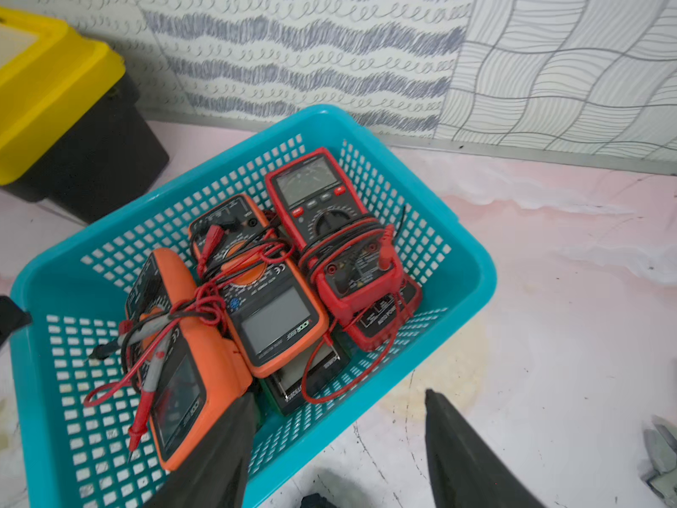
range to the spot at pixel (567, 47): 0.319 meters
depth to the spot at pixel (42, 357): 0.224 meters
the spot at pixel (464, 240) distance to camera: 0.242 meters
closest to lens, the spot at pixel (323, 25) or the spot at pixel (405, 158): The spot at pixel (323, 25)
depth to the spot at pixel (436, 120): 0.426 meters
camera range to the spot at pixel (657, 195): 0.378 meters
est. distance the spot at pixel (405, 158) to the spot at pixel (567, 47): 0.207 meters
